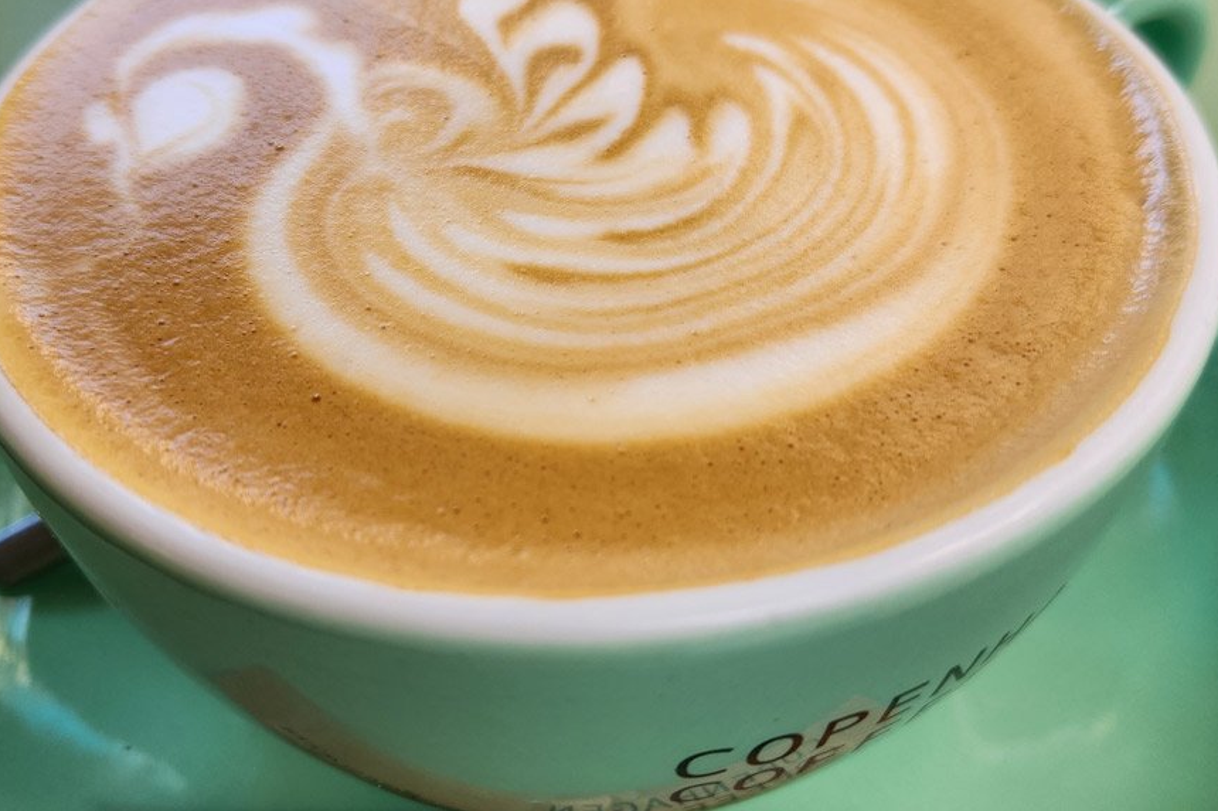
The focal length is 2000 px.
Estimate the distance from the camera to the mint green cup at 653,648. ~14.3 cm
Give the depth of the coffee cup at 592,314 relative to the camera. ~17.0 cm
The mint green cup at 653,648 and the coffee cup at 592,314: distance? ~3.8 cm
